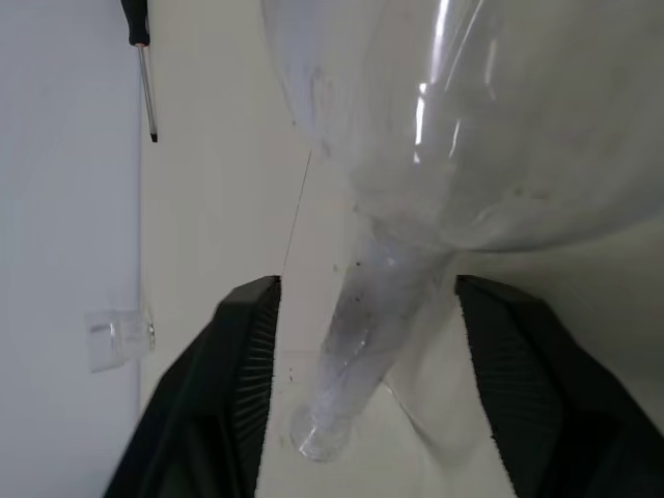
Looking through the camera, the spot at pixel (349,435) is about 141 mm away.
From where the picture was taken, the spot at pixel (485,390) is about 84 mm away.
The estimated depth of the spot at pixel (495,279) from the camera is 92 mm.
